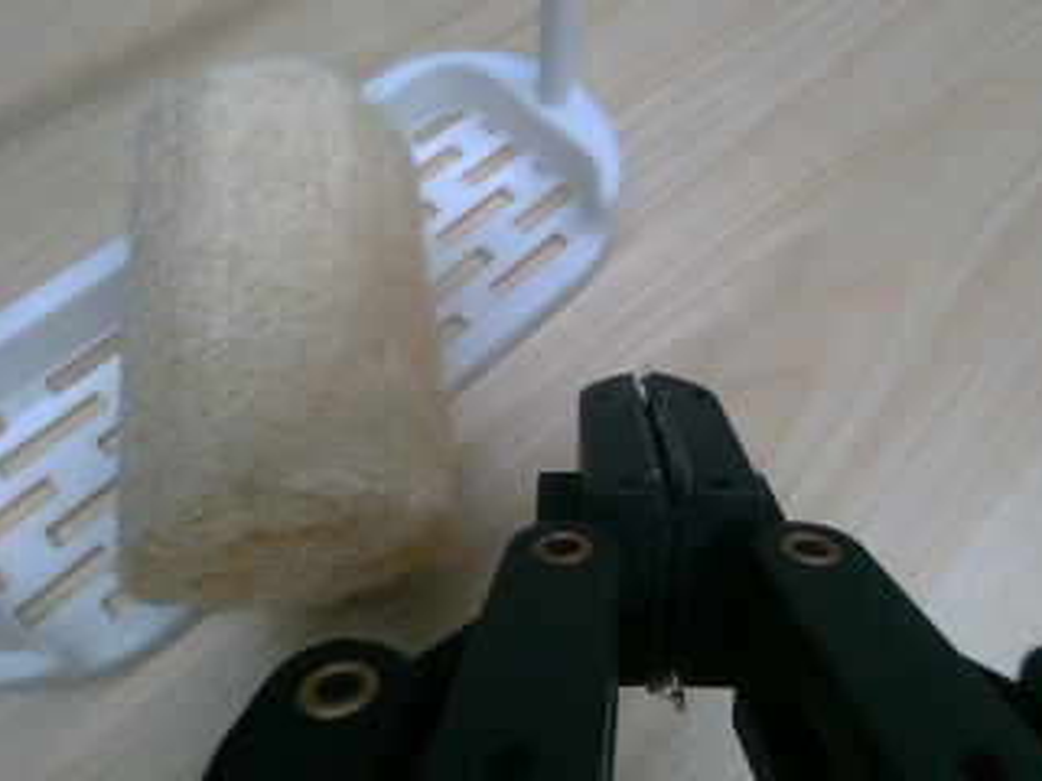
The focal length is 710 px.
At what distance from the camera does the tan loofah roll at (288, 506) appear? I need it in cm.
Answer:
It's 8.7cm away.
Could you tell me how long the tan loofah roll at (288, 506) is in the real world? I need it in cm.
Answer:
My estimate is 8.6cm.
